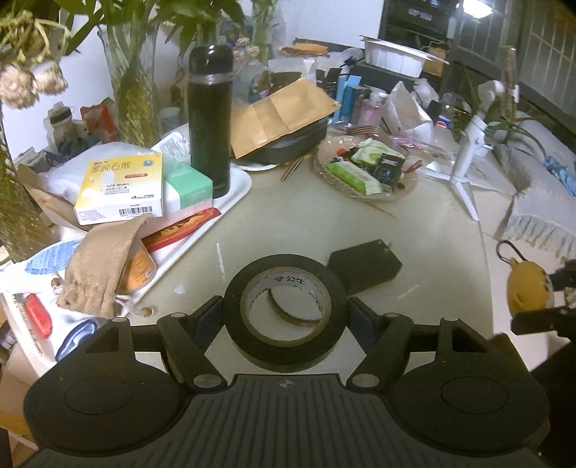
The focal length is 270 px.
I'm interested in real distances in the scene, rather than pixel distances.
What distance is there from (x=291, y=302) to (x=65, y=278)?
10.13 inches

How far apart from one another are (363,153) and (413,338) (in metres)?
0.517

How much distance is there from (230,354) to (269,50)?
2.531 ft

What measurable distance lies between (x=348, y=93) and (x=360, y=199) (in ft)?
1.266

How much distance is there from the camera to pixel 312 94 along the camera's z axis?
0.451m

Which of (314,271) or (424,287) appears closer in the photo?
(314,271)

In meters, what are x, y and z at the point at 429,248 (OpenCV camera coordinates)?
(0.237, 0.015, 0.397)

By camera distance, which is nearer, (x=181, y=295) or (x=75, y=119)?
(x=181, y=295)

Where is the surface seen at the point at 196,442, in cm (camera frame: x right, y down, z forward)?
(-1.7, 3.9, 3.9)

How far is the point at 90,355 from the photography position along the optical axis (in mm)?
60

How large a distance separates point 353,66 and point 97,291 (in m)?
0.883

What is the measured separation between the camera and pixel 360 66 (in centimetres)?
69.9

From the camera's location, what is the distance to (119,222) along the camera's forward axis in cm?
25.7

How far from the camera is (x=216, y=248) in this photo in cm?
35.5

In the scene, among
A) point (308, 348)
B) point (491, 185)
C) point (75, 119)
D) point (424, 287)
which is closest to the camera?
point (308, 348)

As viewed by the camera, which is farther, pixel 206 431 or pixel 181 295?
pixel 181 295

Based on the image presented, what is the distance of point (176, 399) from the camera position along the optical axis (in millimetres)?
51

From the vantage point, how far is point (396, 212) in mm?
456

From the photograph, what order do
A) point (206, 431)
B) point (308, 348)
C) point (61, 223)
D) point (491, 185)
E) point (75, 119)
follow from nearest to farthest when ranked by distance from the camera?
point (206, 431)
point (308, 348)
point (61, 223)
point (75, 119)
point (491, 185)

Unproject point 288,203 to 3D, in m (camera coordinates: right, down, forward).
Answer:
(0.005, -0.060, 0.443)

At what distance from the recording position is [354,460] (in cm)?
3.5

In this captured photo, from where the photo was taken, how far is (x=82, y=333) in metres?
0.186

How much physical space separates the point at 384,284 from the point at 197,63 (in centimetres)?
38.2
